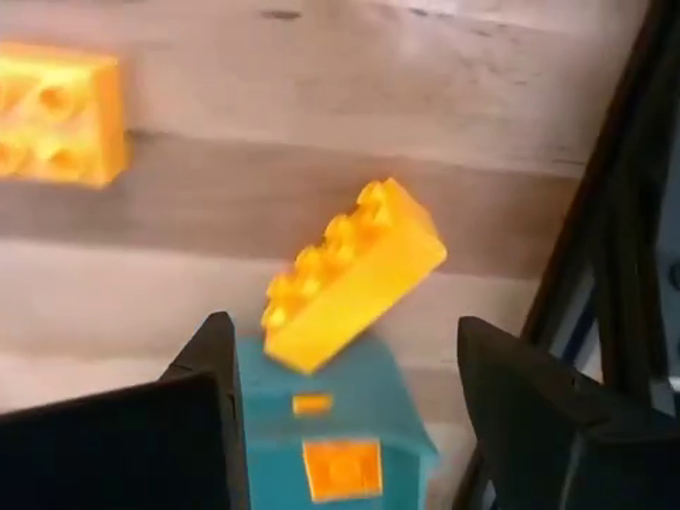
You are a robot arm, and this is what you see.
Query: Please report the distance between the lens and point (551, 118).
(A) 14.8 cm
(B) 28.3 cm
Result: A
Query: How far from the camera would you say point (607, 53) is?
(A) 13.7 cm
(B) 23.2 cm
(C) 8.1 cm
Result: A
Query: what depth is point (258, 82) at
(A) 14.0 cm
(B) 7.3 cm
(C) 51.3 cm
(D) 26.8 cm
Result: A
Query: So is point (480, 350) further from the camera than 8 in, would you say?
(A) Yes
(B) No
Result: B
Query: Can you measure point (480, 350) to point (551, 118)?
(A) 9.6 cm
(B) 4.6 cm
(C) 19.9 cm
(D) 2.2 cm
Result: A
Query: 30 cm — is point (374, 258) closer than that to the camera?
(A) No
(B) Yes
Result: B
